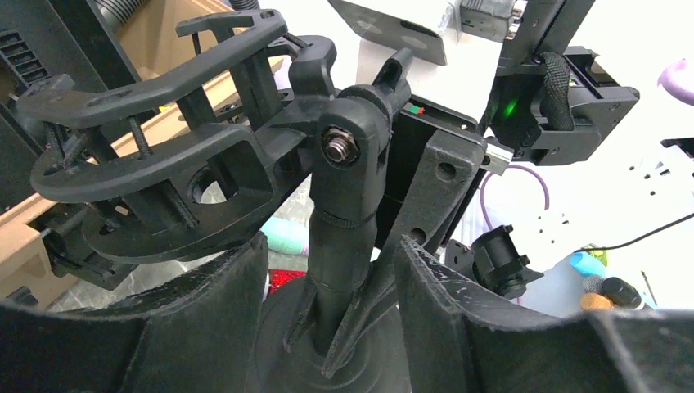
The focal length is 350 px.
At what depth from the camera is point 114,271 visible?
9.78 inches

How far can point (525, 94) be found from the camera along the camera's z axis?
22.2cm

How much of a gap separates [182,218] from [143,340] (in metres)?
0.067

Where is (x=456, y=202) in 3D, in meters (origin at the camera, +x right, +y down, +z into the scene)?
(0.045, 0.002, 0.145)

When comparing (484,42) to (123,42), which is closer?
(484,42)

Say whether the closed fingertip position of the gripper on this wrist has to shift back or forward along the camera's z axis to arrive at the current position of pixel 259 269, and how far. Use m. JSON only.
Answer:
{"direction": "back", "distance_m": 0.018}

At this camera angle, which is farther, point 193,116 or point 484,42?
point 484,42

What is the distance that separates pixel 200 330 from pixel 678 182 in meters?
0.456

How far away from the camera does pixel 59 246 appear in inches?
10.13

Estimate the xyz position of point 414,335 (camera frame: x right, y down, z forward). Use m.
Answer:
(0.021, 0.041, 0.106)

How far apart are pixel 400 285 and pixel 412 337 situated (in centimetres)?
2.4

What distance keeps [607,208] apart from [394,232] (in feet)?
1.175

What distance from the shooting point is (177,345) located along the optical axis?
68 millimetres

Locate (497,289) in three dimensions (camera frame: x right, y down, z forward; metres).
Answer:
(0.203, 0.121, 0.470)

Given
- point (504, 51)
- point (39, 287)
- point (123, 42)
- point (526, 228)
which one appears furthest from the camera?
point (123, 42)

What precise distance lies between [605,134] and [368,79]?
0.179m

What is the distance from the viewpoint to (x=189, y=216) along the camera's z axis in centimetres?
11.7

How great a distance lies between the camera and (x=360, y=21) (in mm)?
136

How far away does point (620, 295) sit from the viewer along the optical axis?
0.636m

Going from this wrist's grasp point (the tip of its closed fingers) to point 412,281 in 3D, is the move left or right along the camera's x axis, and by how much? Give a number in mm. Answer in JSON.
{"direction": "right", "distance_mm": 27}

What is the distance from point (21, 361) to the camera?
39 millimetres

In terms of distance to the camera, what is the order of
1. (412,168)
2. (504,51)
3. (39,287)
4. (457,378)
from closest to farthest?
(457,378) → (412,168) → (504,51) → (39,287)

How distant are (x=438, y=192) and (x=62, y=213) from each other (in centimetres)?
27.0

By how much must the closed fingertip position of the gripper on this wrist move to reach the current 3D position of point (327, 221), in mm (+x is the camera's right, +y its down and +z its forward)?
(0, -9, -25)

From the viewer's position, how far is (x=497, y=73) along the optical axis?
194 millimetres

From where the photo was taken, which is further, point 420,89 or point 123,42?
point 123,42

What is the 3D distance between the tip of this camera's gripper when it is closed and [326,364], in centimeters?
6.3
